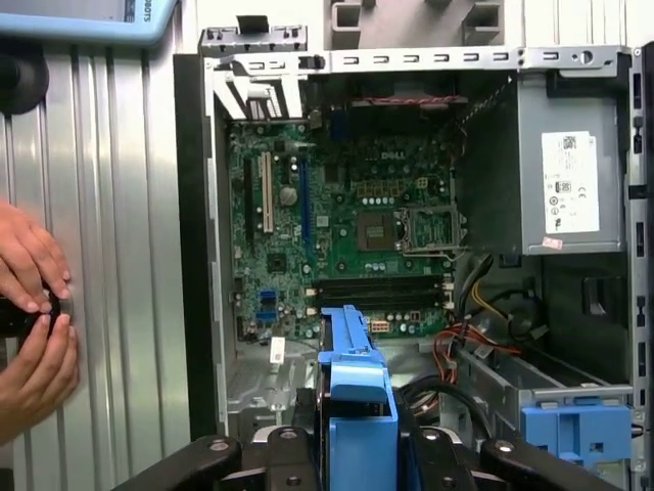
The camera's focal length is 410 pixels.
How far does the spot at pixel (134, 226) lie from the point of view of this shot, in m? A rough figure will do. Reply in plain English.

The distance from the camera to the spot at pixel (134, 226) is 0.46 meters.

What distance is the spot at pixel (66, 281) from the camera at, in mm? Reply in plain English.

The z-distance from the camera to the spot at pixel (66, 281) is 460 millimeters.

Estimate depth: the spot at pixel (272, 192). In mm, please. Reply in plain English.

Looking through the camera, the spot at pixel (272, 192) is about 441 millimeters away.

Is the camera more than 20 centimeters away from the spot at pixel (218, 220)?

yes

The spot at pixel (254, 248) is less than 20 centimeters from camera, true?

no

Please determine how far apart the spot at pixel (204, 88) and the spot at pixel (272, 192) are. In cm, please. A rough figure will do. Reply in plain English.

The real-world distance between the spot at pixel (204, 88) and the spot at pixel (272, 192) is approximately 16 centimeters.

